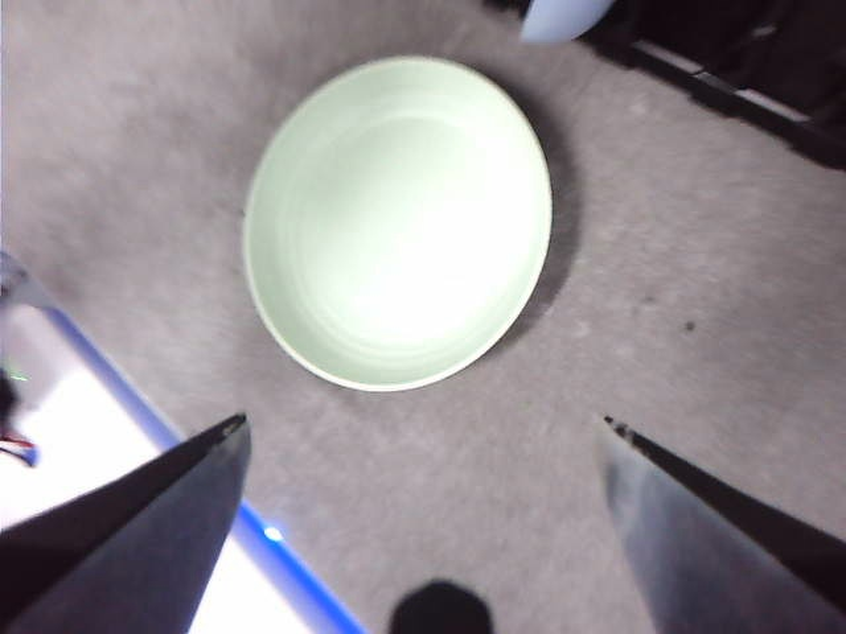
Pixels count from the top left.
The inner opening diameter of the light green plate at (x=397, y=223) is 18.7 cm.
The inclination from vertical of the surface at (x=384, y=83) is 55°.
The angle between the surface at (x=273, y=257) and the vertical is 50°.
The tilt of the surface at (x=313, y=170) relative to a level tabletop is 32°.
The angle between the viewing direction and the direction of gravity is 22°.
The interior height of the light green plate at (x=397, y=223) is 2.6 cm.
